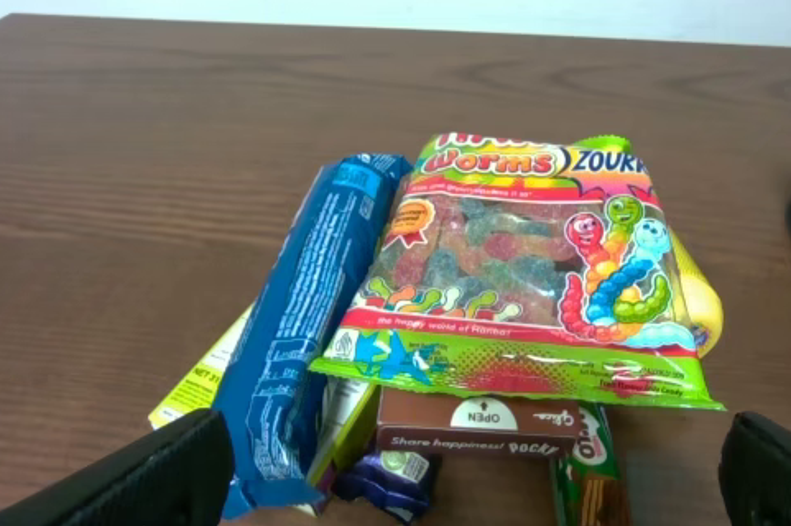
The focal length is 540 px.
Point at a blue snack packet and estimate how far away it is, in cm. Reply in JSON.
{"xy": [268, 395], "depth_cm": 18.2}
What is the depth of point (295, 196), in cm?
36.6
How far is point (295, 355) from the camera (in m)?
0.19
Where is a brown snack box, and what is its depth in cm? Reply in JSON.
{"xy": [430, 423], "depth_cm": 19.1}
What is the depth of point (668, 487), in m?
0.23
